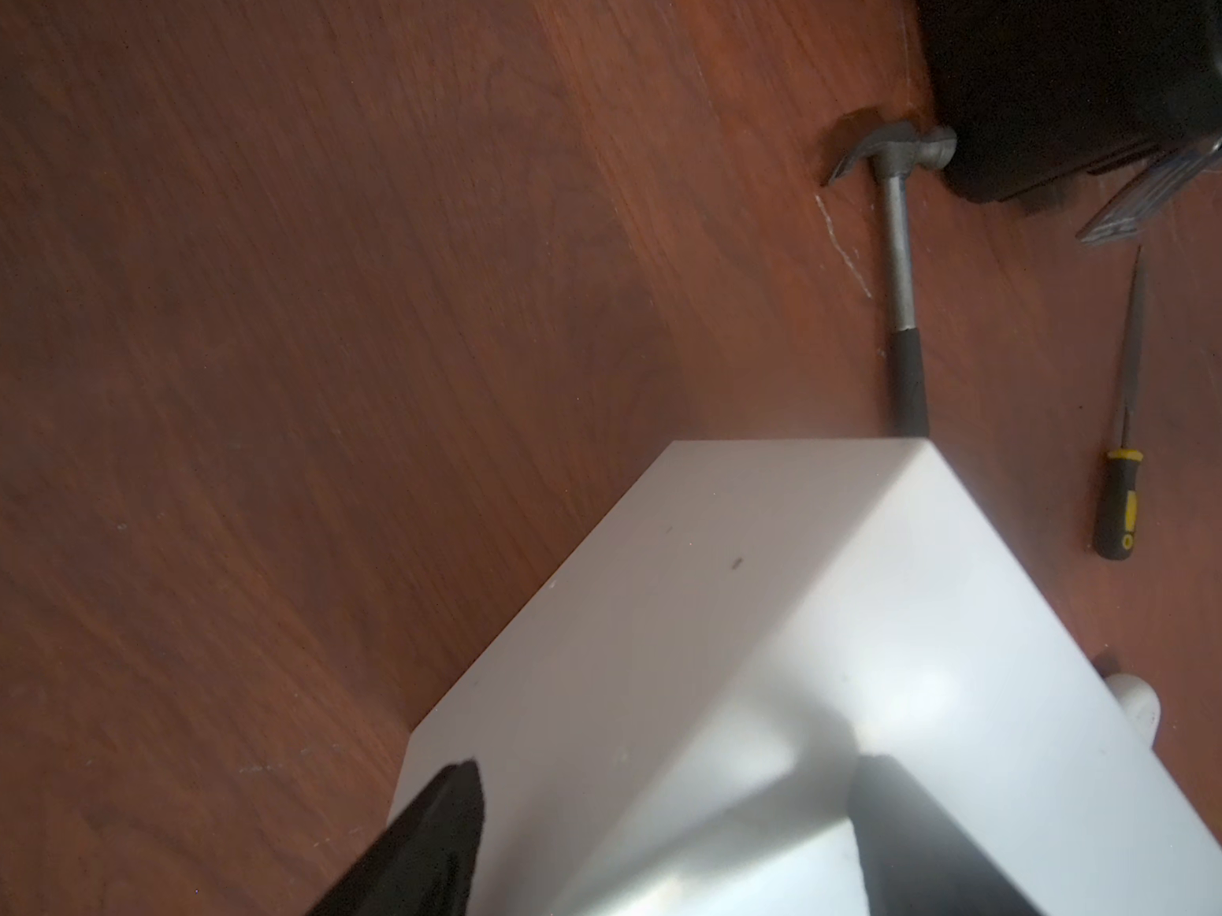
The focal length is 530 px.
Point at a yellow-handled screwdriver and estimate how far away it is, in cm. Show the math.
Position in the image: (1121, 465)
Edge pixels: (1112, 559), (1144, 274)
Apparent size = √((1144 − 1112)² + (559 − 274)²) = 287 px
True size ≈ 16.3 cm
Distance = focal length × true size / apparent size = 530 × 16.3 / 287 = 30.1 cm
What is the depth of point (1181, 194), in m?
0.326
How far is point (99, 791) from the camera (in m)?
0.177
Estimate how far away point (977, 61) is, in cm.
23.2
